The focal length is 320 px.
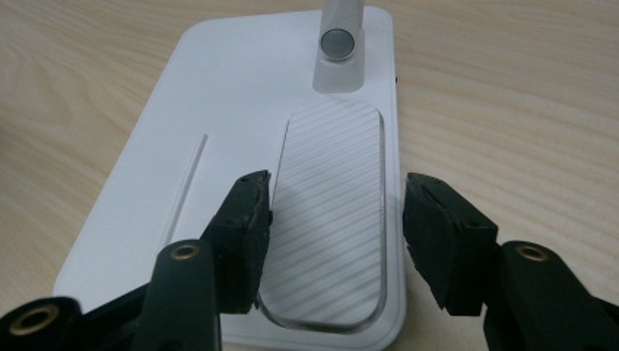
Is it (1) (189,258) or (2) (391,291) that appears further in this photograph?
(2) (391,291)

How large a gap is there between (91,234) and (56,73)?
0.506 feet

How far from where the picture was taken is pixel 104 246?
101 mm

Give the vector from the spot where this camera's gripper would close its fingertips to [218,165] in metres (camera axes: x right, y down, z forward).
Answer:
(-0.042, -0.012, 0.004)

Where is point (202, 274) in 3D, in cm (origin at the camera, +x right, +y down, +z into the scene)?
(-2.0, 1.8, 5.8)

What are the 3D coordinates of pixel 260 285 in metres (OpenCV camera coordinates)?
(-0.013, 0.030, 0.087)

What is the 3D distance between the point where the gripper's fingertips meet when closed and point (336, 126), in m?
0.028

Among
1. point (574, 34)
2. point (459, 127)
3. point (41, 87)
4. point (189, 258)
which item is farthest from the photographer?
point (41, 87)

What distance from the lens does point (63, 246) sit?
0.441 ft

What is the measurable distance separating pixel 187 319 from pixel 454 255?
54mm

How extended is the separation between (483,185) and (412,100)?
0.054 meters

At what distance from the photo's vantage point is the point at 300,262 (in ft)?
0.291

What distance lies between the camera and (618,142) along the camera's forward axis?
133mm

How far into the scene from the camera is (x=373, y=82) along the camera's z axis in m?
0.138

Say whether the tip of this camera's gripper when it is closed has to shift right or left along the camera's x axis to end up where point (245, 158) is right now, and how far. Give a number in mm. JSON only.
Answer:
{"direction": "left", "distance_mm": 32}

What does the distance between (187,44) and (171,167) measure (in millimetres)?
94

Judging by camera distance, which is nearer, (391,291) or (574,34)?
(391,291)

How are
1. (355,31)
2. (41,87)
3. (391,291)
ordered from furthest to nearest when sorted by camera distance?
(41,87), (355,31), (391,291)

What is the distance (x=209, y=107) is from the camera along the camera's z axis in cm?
14.4

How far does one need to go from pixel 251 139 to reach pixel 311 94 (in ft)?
0.112

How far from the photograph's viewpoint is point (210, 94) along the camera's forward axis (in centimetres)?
15.1

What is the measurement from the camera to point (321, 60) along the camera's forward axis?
131 mm

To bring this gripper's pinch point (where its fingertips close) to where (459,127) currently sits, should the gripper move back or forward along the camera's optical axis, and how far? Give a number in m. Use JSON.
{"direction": "forward", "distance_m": 0.034}

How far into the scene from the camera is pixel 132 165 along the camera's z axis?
0.416ft

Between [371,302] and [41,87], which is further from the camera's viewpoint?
[41,87]

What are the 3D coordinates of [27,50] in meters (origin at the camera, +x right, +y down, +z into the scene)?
(-0.194, -0.087, 0.218)
